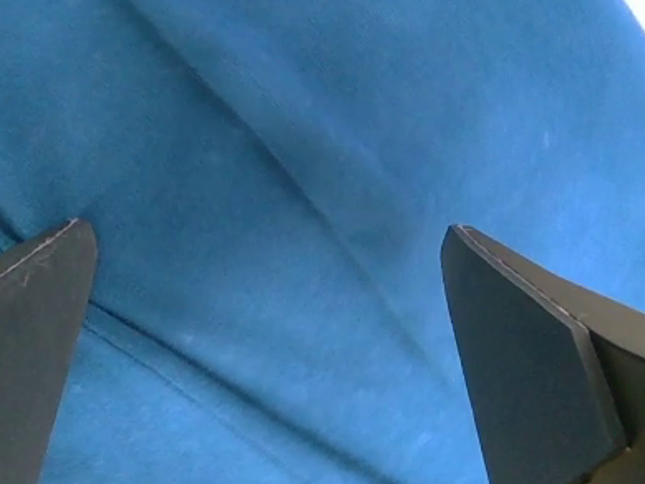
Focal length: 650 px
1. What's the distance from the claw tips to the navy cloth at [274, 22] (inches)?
Distance is 2 inches.
